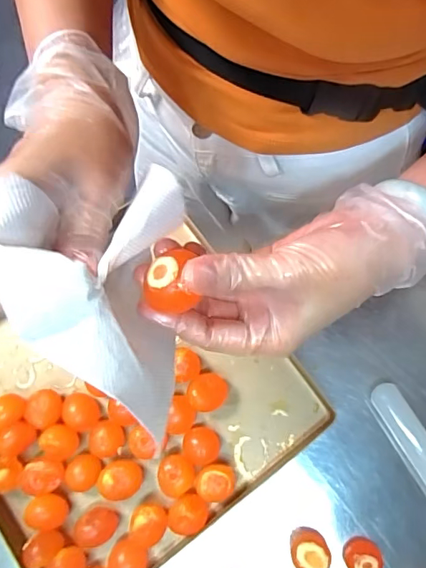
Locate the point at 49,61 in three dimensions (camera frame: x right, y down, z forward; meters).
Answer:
(-0.083, -0.115, 0.254)

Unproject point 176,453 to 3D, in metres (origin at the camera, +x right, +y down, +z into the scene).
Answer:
(-0.030, 0.150, 0.427)

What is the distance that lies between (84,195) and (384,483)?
1.157 ft

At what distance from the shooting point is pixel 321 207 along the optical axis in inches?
18.45

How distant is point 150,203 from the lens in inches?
9.15

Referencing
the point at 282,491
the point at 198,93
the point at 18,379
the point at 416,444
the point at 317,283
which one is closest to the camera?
the point at 317,283

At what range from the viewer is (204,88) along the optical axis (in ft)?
1.165

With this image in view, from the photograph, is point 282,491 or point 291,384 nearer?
point 291,384

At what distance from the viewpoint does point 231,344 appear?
24.5 centimetres

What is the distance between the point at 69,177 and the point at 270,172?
0.209 m

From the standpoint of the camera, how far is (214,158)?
412mm

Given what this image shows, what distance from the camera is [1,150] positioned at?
1.575 metres

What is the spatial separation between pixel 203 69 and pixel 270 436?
313mm

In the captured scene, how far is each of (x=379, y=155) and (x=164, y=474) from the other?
1.084ft

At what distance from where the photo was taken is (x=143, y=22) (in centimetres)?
36.4

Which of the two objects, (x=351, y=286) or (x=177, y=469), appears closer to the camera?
(x=351, y=286)

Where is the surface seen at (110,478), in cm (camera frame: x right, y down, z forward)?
(-8.3, 16.3, 41.0)

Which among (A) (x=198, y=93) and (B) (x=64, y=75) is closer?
(B) (x=64, y=75)

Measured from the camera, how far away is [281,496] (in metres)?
0.529

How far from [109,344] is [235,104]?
0.222 m

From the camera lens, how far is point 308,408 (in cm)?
42.8

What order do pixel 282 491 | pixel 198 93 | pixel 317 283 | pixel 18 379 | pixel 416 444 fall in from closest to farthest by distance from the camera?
pixel 317 283
pixel 198 93
pixel 416 444
pixel 18 379
pixel 282 491

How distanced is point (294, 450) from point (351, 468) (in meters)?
0.054
